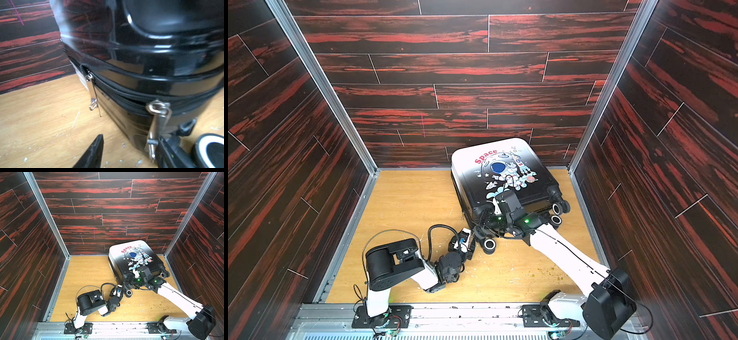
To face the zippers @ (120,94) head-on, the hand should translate 0.5 cm to the left and 3.9 cm up.
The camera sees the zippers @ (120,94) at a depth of 9.0 cm.
